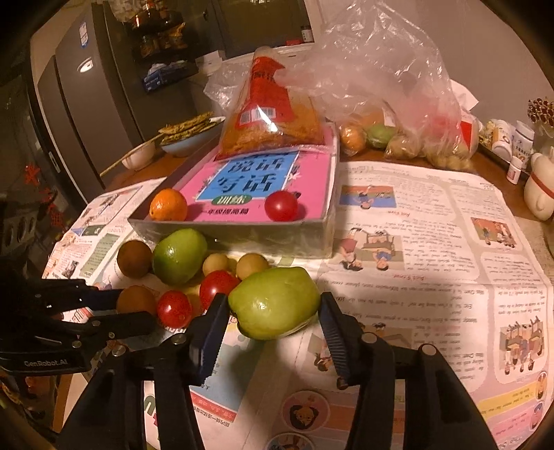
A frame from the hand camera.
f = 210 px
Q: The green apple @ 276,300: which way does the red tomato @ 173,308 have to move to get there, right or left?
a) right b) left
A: a)
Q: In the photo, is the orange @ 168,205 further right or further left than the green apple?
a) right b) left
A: b)
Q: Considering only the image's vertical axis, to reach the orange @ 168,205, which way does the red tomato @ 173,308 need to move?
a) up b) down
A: a)
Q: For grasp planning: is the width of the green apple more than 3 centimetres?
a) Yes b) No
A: a)
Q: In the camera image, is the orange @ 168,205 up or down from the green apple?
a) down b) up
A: b)
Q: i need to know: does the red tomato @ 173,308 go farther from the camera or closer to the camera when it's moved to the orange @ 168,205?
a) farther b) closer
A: a)
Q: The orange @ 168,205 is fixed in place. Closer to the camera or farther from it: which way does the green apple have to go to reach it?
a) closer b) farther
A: b)
